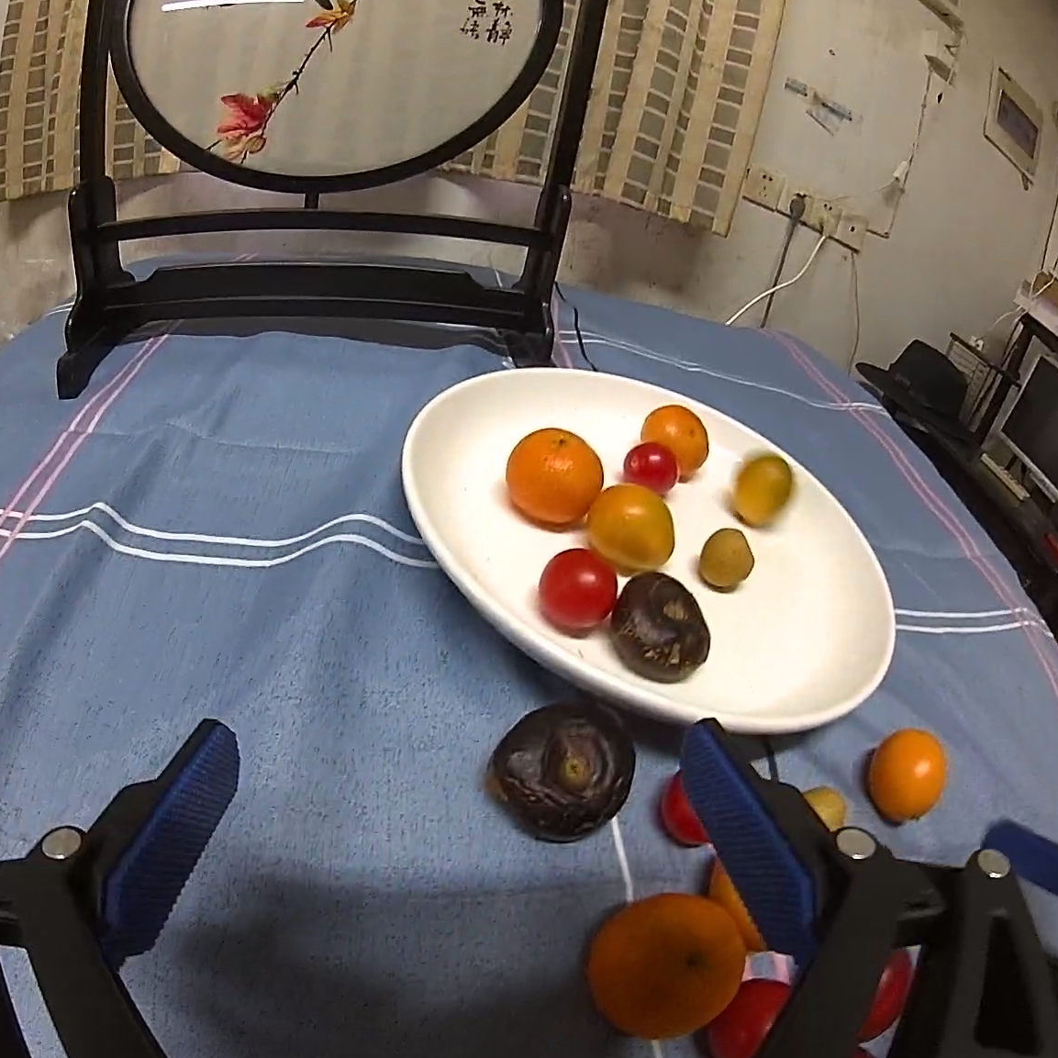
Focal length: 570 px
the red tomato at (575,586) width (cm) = 3
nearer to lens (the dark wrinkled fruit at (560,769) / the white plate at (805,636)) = dark wrinkled fruit
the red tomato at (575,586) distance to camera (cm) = 20
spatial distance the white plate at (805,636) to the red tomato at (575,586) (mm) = 135
